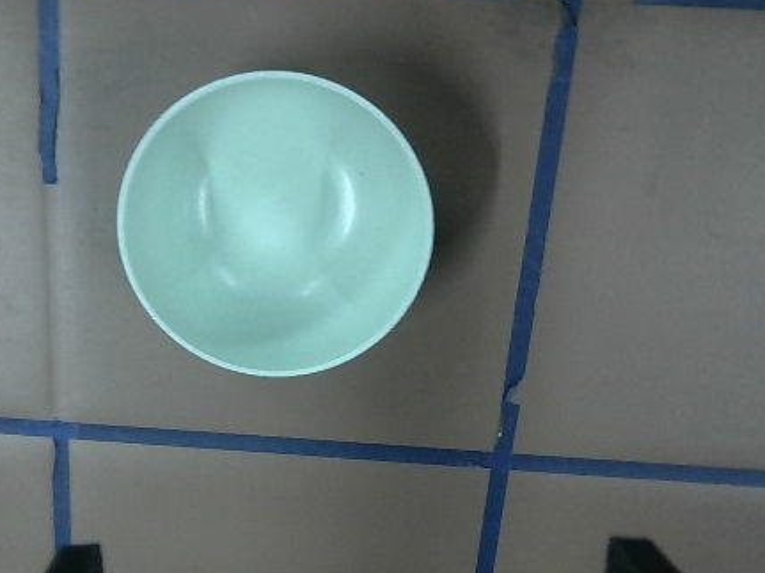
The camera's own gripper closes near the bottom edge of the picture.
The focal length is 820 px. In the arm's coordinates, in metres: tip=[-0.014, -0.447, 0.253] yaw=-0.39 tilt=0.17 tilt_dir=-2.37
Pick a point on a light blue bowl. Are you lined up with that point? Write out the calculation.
Light blue bowl: pixel (276, 210)
Where the gripper would land: (350, 261)
Error right in the image ≈ -0.036 m
Error up in the image ≈ 0.023 m
Image right, in the arm's axes = (cos(yaw), sin(yaw)) = (cos(-0.39), sin(-0.39)) = (0.925, -0.380)
Image up, in the arm's axes = (-sin(yaw), cos(yaw)) = (0.380, 0.925)
Move = error right × image right + error up × image up = -0.036 × (0.925, -0.380) + 0.023 × (0.380, 0.925) = (-0.025, 0.035) m
Goal = tip + move = (-0.014, -0.447) + (-0.025, 0.035) = (-0.039, -0.412) m
Length of the move = √((-0.025)² + 0.035²) = 0.043 m
Lined up (within 0.02 m)? 0.043 ≥ 0.02, so no
